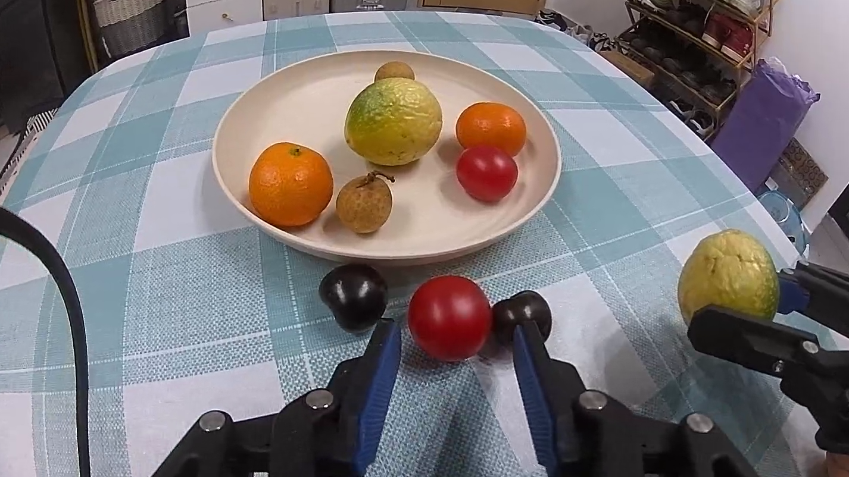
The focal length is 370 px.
Prompt: Please state which is smaller in reality, the red tomato @ (451, 314) or the yellow-green citrus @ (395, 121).
Response: The red tomato

Prompt: The red tomato @ (451, 314) is the target. Does the cream oval plate @ (299, 104) need to go farther from the camera or closer to it to reach it? Answer with one word.
Response: Closer

Prompt: Judging by the image, which way, down or up, should the red tomato @ (451, 314) go to reach the yellow-green citrus?
Response: Up

Prompt: To get the red tomato @ (451, 314) over to the cream oval plate @ (299, 104), would it have to go right or left in the image?
Response: Left

Prompt: If the cream oval plate @ (299, 104) had to go to where the yellow-green citrus @ (395, 121) is, what would the move be in the camera's left/right, up/down and forward/back directions? (Unit: millimeters)
Response: 96 millimeters right / 42 millimeters down / 66 millimeters back

